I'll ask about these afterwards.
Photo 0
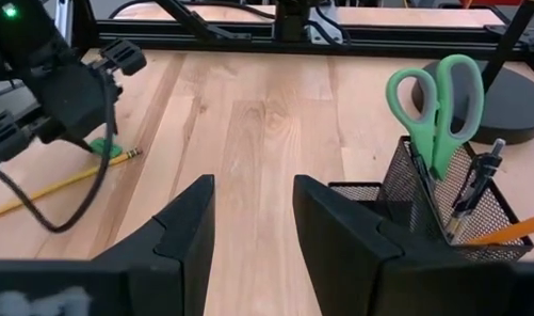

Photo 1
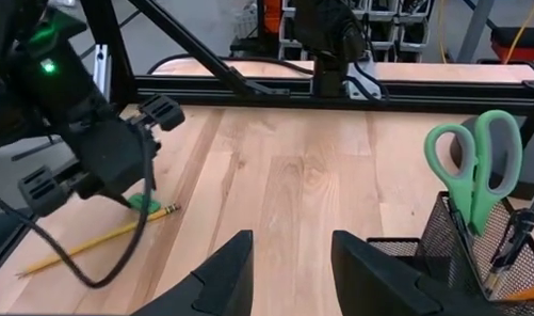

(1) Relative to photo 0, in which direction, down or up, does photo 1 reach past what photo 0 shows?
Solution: Up.
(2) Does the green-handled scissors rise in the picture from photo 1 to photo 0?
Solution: Yes.
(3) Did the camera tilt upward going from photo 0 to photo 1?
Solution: Yes.
